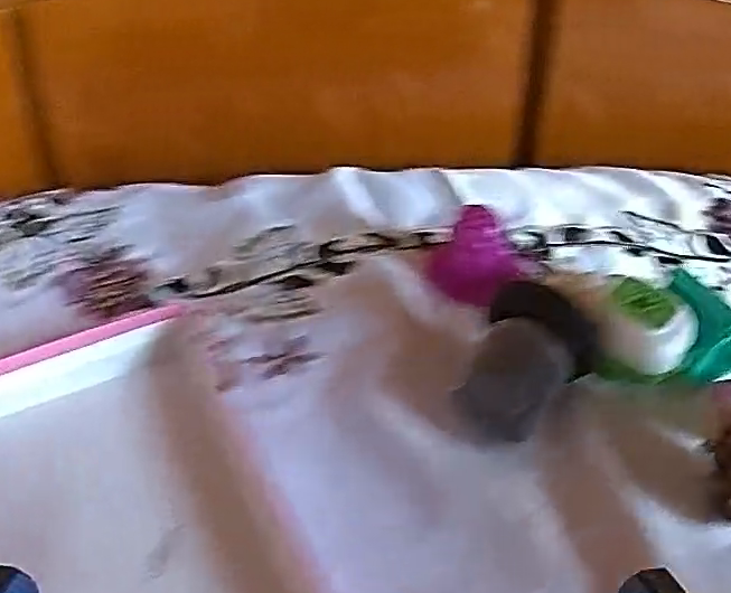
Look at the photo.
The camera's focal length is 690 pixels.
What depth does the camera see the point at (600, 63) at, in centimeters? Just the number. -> 51.9
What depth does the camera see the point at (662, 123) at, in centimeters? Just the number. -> 55.9
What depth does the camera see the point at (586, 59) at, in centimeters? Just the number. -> 51.5
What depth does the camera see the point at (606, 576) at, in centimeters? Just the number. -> 24.8
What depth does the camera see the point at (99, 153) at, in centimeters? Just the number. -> 50.0
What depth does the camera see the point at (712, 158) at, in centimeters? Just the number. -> 58.6
